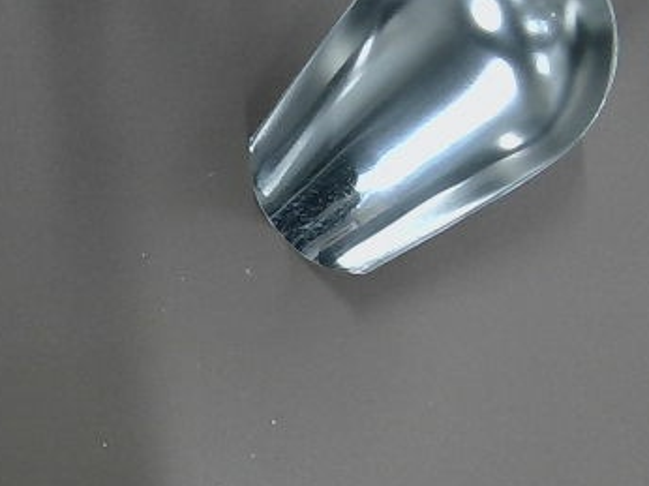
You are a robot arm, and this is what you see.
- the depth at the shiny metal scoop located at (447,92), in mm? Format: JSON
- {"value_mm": 342}
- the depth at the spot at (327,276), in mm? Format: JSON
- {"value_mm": 357}
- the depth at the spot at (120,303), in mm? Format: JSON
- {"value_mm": 350}
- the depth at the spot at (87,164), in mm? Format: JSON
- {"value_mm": 353}
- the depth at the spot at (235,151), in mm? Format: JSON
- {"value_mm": 357}
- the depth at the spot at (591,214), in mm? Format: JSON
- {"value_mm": 365}
